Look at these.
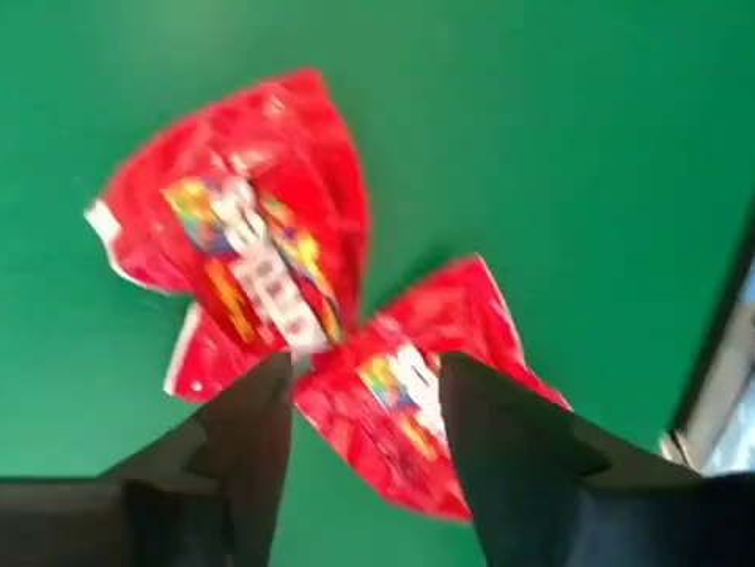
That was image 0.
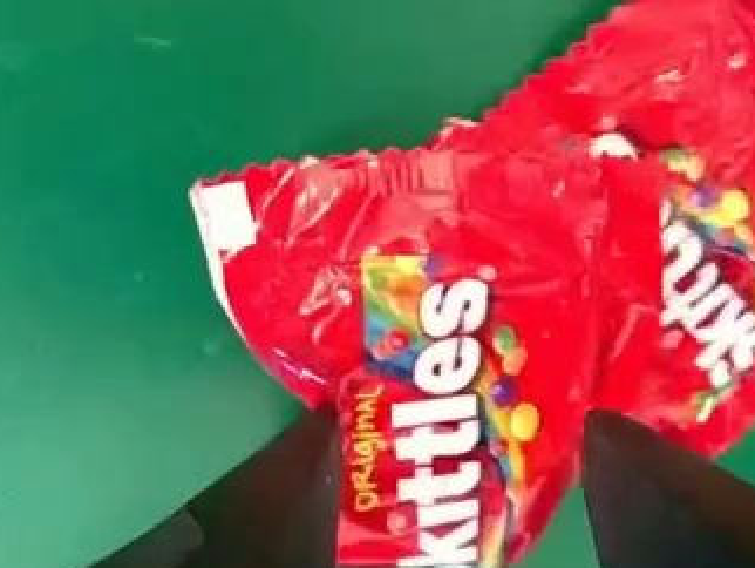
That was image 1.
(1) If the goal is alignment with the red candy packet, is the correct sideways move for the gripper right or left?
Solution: right
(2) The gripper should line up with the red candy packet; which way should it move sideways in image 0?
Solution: left
